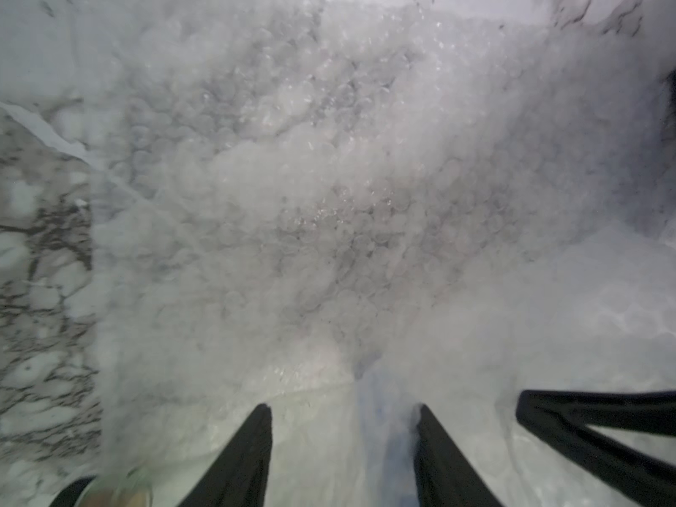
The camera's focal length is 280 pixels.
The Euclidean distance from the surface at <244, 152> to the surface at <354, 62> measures 2.7 inches.
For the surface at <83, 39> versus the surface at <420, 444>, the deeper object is the surface at <83, 39>.
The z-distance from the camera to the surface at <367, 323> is 5.8 inches.
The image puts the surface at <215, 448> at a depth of 5.5 inches.
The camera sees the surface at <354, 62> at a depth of 5.5 inches.
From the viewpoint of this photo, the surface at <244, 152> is 5.3 inches away.
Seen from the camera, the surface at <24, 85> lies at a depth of 4.6 inches.
